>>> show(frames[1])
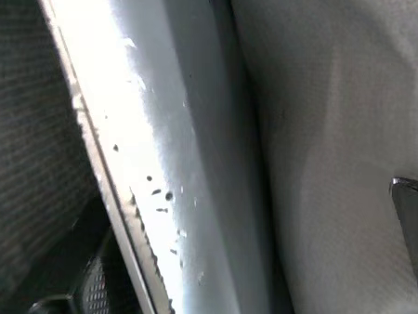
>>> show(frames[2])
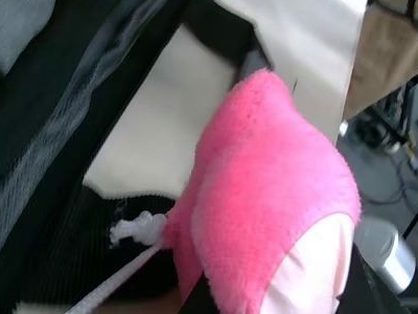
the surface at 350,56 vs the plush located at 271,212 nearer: The plush located at 271,212
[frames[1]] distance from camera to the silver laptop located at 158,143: 0.069m
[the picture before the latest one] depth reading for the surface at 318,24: 0.103m
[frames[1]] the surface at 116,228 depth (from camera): 0.067m
